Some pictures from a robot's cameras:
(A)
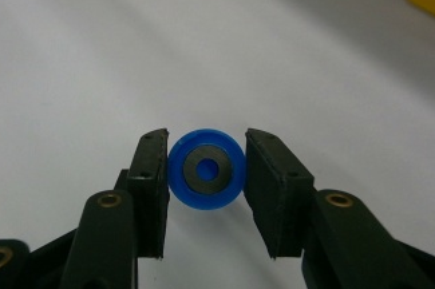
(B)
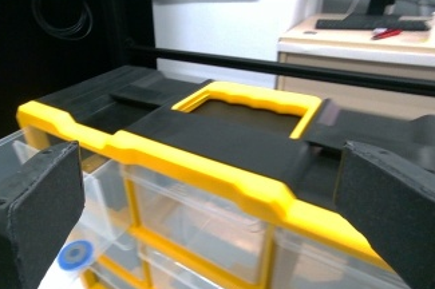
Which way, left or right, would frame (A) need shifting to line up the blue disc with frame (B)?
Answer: left
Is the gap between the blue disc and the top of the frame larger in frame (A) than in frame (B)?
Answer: no
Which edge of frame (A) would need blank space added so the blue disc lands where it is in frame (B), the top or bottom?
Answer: top
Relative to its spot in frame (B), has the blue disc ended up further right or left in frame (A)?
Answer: right
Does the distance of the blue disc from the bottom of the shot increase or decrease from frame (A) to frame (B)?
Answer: decrease
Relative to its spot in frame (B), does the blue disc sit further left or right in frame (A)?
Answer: right
